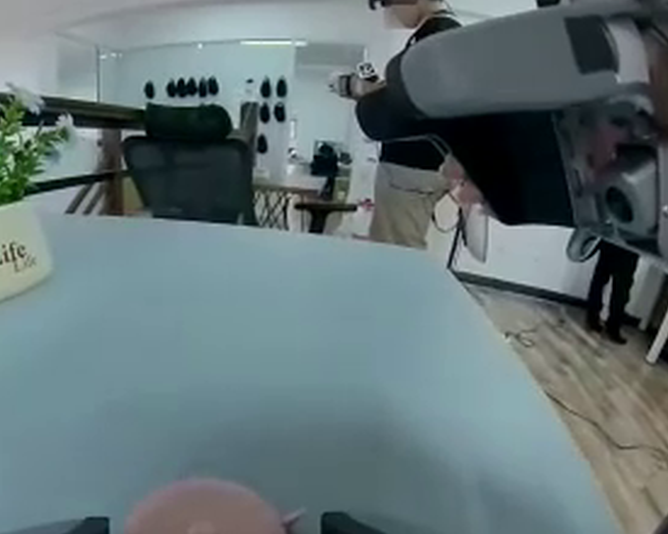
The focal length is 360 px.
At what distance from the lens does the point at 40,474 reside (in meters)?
0.094

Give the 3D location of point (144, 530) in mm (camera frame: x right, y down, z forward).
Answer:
(-48, 71, 73)

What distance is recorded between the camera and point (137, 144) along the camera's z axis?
119.6 cm

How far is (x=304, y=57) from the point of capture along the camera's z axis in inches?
173.67

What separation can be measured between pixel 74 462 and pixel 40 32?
4588 millimetres

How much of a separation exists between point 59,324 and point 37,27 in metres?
4.485

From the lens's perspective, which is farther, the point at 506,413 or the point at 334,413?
the point at 506,413

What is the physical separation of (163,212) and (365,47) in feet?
13.676

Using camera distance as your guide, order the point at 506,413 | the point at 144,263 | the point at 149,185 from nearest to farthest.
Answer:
the point at 506,413 → the point at 144,263 → the point at 149,185

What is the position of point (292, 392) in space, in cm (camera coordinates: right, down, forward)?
(-2.0, 6.6, 18.6)

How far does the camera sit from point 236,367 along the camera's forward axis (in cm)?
19.8

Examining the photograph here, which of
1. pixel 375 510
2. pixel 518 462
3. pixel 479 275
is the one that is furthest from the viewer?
pixel 479 275

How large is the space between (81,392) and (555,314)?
388.9 cm

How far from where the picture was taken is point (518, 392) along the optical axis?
9.07 inches

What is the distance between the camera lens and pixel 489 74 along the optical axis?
121 millimetres

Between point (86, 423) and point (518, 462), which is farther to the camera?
point (518, 462)

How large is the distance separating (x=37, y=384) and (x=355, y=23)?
15.179ft

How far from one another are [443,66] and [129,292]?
0.269 m

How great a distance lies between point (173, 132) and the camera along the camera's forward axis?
1275 millimetres

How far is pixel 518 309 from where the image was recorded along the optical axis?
10.636ft

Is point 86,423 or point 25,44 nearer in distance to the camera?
point 86,423

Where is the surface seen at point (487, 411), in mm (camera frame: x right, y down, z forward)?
(91, 78, 203)

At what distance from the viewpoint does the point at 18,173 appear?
236 mm
